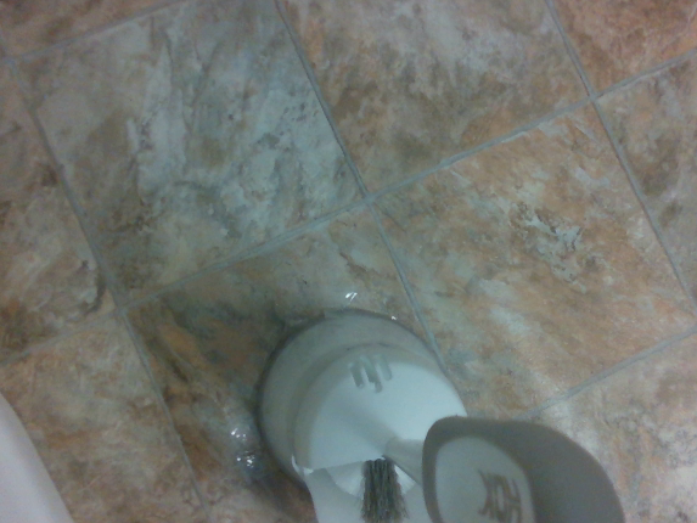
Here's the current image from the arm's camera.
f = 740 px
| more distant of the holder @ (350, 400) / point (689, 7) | point (689, 7) |
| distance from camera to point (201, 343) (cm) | 54 |
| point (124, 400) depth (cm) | 53 |
